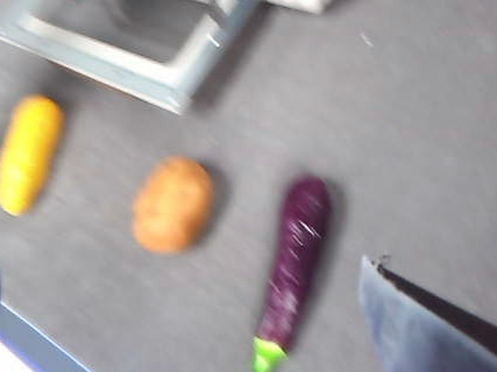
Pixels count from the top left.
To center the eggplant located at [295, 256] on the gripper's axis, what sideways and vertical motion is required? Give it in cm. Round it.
9 cm right and 14 cm down
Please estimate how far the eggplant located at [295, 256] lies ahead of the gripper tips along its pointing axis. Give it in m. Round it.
0.25 m
